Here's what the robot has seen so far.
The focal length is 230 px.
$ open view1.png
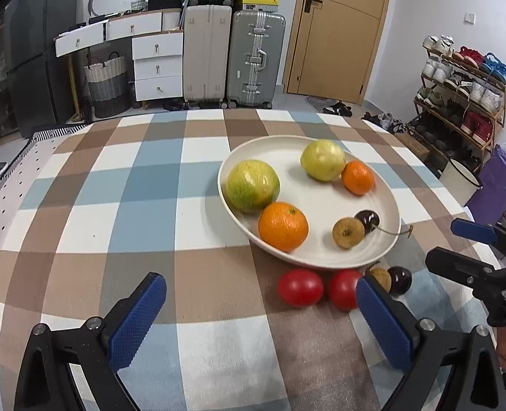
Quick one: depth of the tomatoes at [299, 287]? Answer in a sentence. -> It's 17.2 cm away.
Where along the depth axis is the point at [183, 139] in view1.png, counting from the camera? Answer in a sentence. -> I'd estimate 37.1 cm.
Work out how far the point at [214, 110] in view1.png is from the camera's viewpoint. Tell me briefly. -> Depth: 47.3 cm.
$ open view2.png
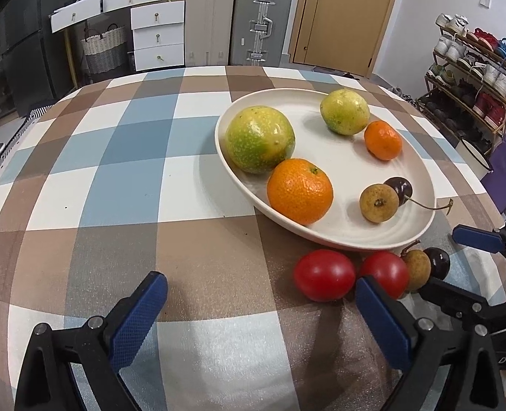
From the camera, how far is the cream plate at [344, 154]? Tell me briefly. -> Around 24.0 cm.
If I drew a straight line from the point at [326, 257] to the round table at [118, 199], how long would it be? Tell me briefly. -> Approximately 17.1 cm.
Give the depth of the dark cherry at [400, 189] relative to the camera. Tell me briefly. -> Roughly 18.1 cm from the viewpoint.
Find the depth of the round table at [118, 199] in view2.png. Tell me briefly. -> Looks like 17.5 cm.
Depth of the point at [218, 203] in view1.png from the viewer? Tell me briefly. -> Roughly 27.1 cm.
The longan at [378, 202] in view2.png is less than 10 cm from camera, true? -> no
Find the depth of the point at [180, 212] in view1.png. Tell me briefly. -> Depth: 25.3 cm.
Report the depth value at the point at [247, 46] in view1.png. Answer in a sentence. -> It's roughly 155.1 cm from the lens.
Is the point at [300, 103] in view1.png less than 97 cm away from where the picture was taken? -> no
